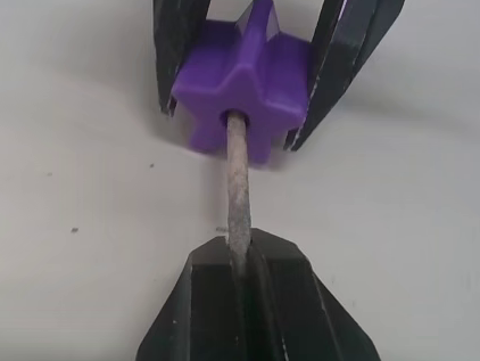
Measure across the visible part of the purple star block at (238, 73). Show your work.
Actual size ≈ 3.0 cm
Edges: (185, 62), (307, 89)
Size in the image = √((307 - 185)² + (89 - 62)²) = 125 px
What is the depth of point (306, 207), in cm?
11.7
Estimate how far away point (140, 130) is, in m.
0.122
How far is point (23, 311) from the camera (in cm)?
9.2
